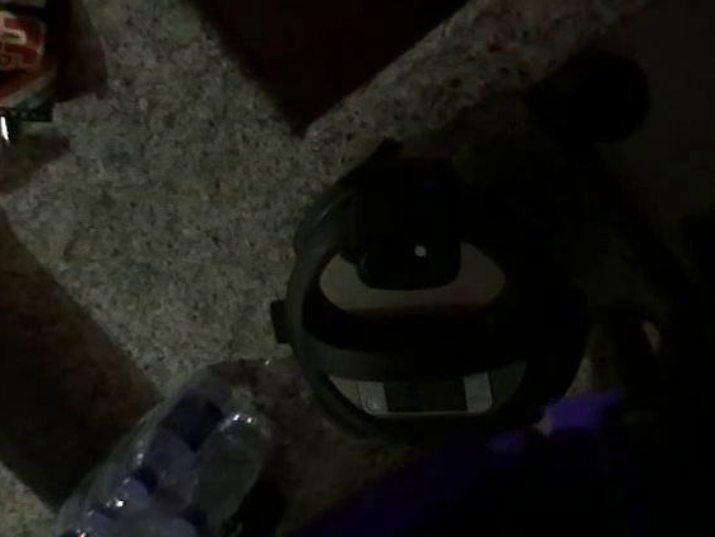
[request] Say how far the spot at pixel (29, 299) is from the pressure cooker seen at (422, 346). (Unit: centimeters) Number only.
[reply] 56.2
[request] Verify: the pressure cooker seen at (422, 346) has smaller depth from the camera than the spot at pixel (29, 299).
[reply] Yes
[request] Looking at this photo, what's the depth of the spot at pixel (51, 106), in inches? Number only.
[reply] 38.3
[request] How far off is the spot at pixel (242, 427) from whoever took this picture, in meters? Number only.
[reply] 1.025
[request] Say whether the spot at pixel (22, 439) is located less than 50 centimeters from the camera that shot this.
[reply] No
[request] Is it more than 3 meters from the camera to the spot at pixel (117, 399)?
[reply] No
